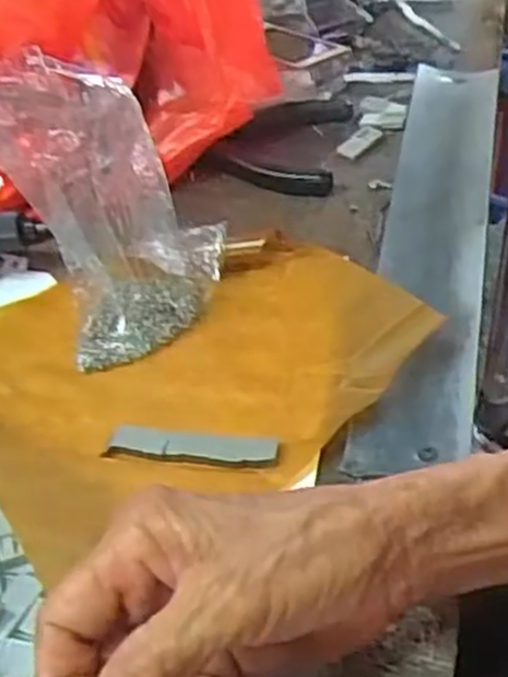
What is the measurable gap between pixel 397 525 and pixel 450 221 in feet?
0.804

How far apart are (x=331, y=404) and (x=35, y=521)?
12.8cm

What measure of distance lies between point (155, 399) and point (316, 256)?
10.6 cm

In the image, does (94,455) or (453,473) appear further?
(94,455)

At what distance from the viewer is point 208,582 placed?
218mm

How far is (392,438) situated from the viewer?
34.1 cm

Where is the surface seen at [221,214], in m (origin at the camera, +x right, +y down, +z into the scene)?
(-0.019, -0.071, 0.498)

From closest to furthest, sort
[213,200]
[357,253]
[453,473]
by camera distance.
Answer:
[453,473] < [357,253] < [213,200]

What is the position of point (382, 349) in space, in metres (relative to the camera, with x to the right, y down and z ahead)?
(0.055, 0.005, 0.356)

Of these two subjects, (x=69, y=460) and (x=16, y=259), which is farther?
(x=16, y=259)

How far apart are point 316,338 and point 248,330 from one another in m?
0.041

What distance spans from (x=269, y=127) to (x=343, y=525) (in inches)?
14.09

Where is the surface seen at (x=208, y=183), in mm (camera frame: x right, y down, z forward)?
(-27, -93, 514)

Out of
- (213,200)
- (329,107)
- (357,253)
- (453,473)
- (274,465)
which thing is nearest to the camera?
(453,473)

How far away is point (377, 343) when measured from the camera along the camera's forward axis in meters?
0.358

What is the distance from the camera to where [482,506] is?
253 mm

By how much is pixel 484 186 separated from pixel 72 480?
270 millimetres

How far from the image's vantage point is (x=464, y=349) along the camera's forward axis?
0.370 metres

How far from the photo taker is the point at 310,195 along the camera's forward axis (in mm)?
493

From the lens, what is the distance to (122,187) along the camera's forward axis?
1.397 feet

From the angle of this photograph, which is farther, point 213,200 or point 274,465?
point 213,200

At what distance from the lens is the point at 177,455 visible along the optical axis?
34.7cm

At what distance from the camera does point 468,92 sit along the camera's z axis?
0.544 meters
